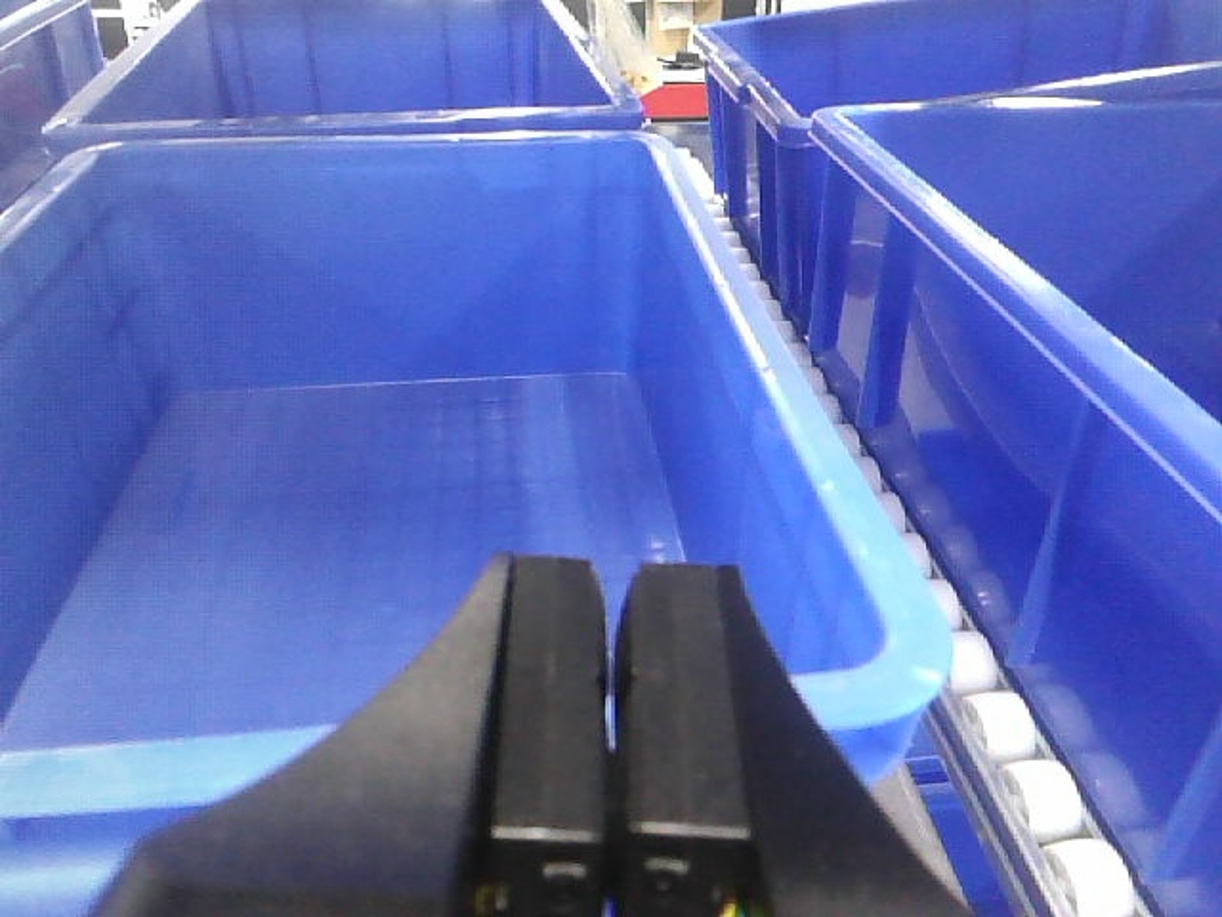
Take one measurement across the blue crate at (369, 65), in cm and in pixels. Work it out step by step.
True size ≈ 35.0 cm
Edge pixels: (99, 76), (601, 56)
Apparent size = √((601 - 99)² + (76 - 56)²) = 502 px
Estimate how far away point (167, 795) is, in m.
0.175
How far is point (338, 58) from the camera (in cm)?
98.9
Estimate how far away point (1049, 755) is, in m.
0.382
